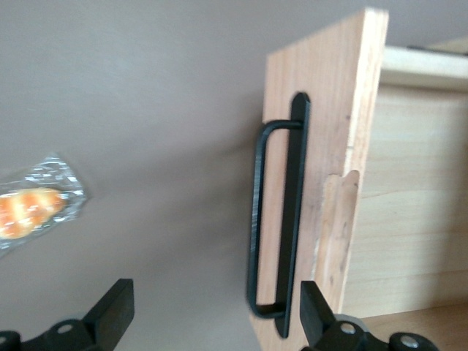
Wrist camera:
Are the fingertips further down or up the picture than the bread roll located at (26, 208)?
Down.
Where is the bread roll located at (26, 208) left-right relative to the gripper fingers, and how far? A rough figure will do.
27 cm to the left.
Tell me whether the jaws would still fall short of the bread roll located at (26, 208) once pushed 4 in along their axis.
Yes.
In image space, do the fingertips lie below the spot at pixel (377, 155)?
Yes.
